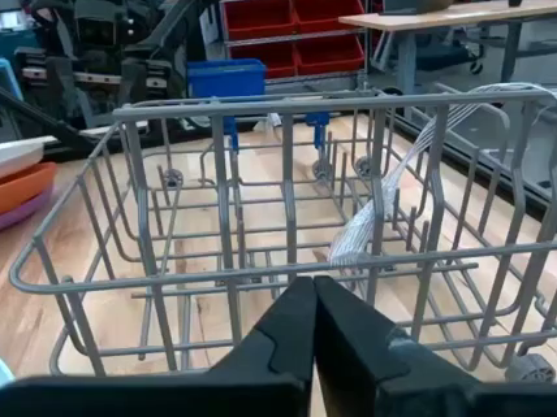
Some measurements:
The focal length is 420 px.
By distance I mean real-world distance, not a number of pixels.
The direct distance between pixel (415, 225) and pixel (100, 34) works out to 44.8 cm.
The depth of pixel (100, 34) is 53.1 cm.
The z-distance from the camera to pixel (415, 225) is 43.9 cm.
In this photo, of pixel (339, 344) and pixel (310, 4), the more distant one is pixel (310, 4).
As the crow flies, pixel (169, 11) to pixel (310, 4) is 300.3 cm.
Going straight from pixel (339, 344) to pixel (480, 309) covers 29.2 cm.
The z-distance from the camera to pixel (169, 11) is 68.4 cm.
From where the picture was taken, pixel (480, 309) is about 32.4 cm away.
